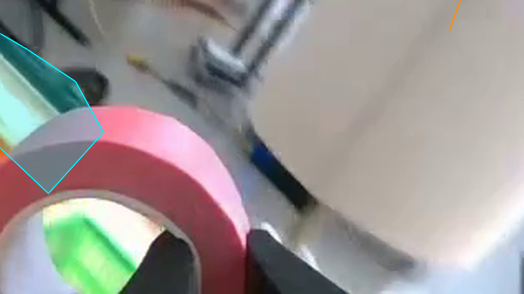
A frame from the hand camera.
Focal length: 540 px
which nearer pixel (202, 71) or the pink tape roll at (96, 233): The pink tape roll at (96, 233).
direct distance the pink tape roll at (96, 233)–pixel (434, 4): 22.3 centimeters.
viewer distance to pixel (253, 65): 406.4 centimeters.
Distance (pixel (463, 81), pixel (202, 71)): 373.5 centimeters.
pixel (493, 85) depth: 22.4 centimeters.
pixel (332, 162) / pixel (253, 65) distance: 386.8 centimeters.
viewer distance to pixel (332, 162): 24.7 centimeters.
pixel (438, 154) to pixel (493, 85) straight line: 3.4 centimeters.
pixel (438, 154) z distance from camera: 23.7 centimeters.
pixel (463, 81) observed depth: 22.5 centimeters.
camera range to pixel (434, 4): 22.2 centimeters.
